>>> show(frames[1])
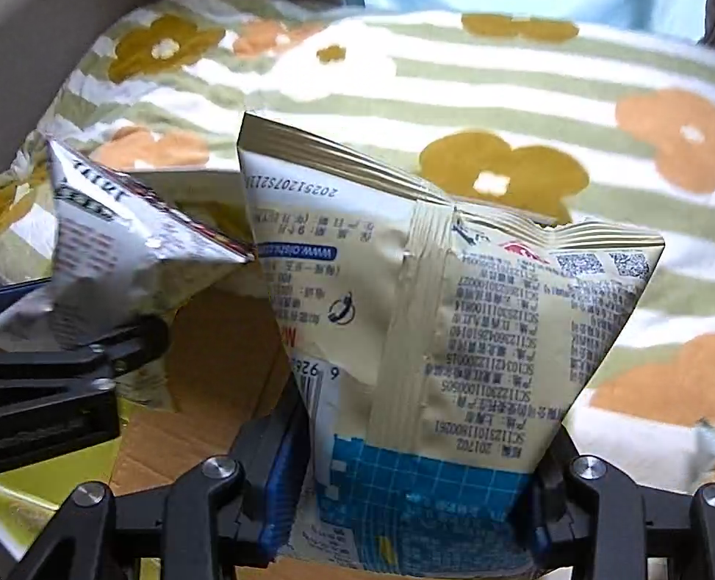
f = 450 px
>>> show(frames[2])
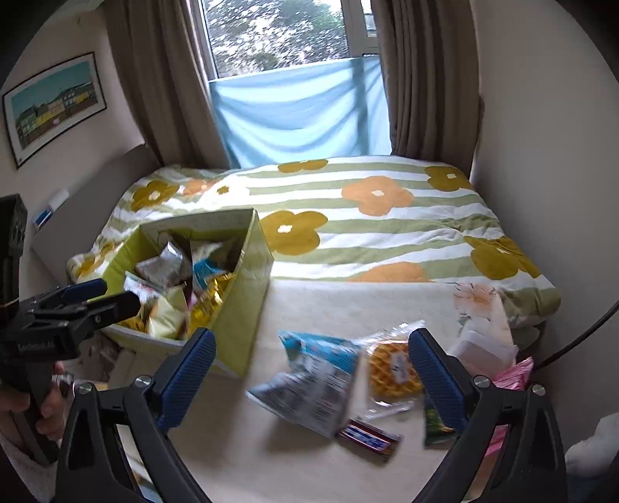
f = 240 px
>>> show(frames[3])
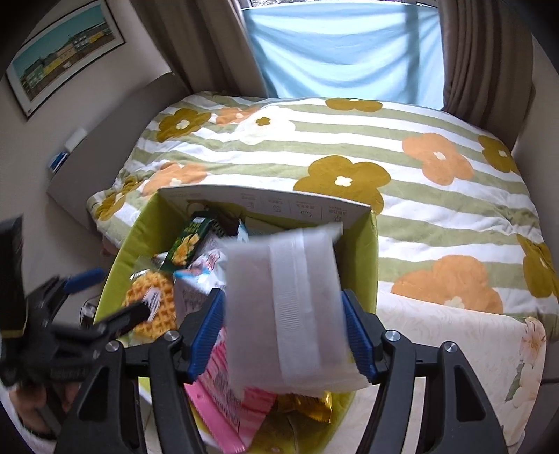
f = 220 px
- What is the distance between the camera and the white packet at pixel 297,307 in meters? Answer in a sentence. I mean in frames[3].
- Its depth is about 0.098 m.
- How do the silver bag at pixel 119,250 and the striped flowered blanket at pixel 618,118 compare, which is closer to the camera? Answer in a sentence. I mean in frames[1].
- The silver bag is in front.
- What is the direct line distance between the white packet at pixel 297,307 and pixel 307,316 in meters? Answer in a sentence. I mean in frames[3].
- I get 0.006 m.
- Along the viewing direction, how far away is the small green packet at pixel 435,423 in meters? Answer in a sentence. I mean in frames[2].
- The depth is 0.219 m.
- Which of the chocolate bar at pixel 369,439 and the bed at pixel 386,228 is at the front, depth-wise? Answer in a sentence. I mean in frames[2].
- Pretty sure it's the chocolate bar.
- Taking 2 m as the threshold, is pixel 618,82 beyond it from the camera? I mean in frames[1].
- no
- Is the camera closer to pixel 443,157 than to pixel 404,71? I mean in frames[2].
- no
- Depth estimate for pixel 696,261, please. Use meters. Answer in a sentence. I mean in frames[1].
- The depth is 0.491 m.
